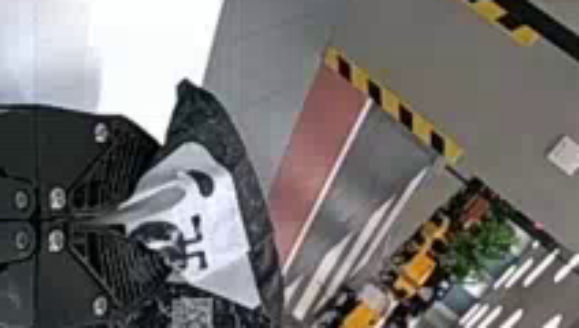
What is the range offset of the point at (277,135) behind the point at (318,4), in metres?
Relative to the point at (318,4), the point at (277,135) is further back by 0.59 m.
What distance separates the point at (443,214) from the camera, in metres?
Along the camera's viewing axis, the point at (443,214) is 7.13 m out.
Work out how far the point at (479,97) is from the camera's viewpoint. In metres, please.
The camera sees the point at (479,97) at a depth of 2.47 m.
